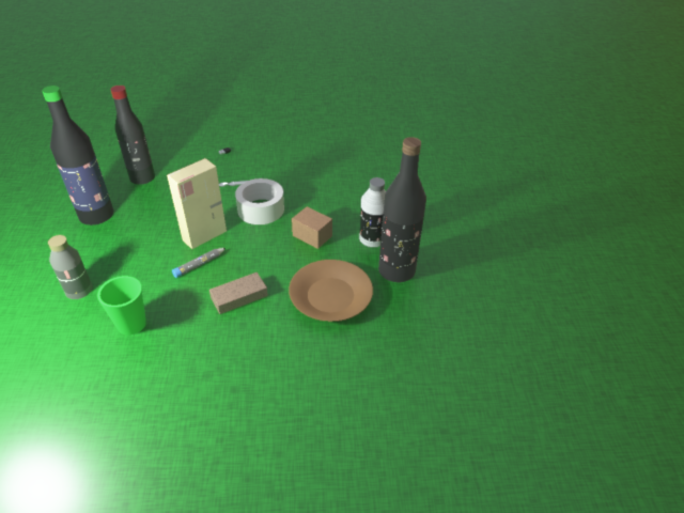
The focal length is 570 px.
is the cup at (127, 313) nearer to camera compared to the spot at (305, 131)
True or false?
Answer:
True.
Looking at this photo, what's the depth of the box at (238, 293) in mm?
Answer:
1069 mm.
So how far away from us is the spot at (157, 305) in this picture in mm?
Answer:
1077 mm.
